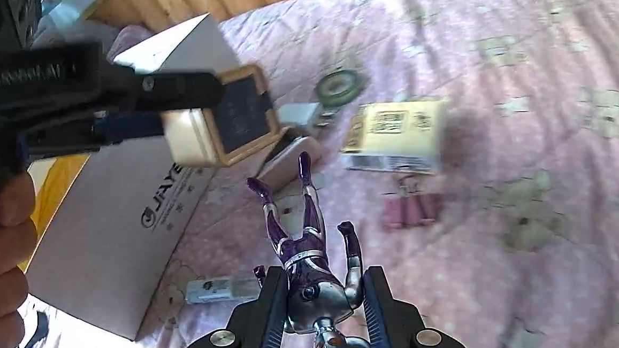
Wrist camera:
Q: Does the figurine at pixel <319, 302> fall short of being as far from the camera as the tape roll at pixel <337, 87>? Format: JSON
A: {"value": "yes"}
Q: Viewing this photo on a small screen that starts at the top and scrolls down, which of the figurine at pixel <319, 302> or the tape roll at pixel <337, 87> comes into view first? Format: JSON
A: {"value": "the tape roll"}
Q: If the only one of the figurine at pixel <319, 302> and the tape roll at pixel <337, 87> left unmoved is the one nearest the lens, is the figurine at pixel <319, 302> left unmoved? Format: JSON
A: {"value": "yes"}
